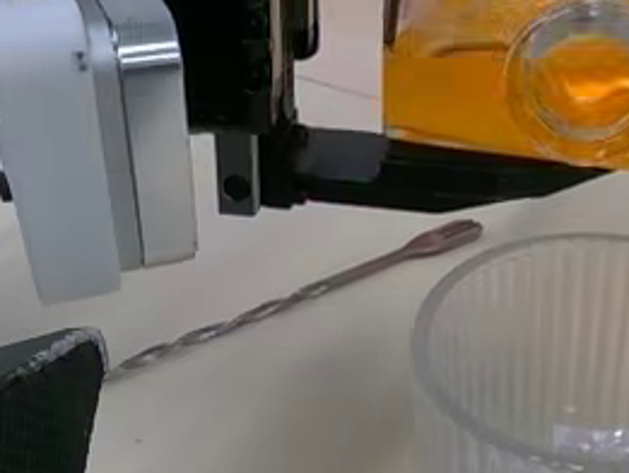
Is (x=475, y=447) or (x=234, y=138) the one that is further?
(x=234, y=138)

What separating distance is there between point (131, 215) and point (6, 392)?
86mm

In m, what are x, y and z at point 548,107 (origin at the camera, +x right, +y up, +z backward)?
(0.045, 0.025, -0.183)

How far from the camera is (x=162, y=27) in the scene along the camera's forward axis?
15.1cm

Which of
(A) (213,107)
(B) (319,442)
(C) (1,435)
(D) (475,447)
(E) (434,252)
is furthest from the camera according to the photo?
(E) (434,252)

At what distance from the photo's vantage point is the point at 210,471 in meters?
0.268

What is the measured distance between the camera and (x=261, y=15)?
18.6cm

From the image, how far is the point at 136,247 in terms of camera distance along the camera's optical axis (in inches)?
6.45

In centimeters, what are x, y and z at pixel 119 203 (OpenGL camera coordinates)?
(-3.2, 0.5, -15.8)

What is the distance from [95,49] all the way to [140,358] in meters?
0.181

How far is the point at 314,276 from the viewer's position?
34.2 cm

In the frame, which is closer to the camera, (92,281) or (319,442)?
(92,281)

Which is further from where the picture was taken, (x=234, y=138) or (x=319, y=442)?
(x=319, y=442)

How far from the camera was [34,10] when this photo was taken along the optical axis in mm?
146

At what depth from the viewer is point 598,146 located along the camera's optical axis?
18.3 cm

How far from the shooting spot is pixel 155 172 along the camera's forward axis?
158 millimetres

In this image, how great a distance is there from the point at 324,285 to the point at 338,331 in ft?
0.081

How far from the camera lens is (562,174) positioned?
20.3 cm

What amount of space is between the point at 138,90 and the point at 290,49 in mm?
71

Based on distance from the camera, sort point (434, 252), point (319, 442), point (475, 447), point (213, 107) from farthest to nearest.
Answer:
1. point (434, 252)
2. point (319, 442)
3. point (213, 107)
4. point (475, 447)

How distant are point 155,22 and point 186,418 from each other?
16.3 cm

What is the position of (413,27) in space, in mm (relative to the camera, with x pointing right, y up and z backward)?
(19, 40, -186)

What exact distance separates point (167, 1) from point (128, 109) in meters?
0.042
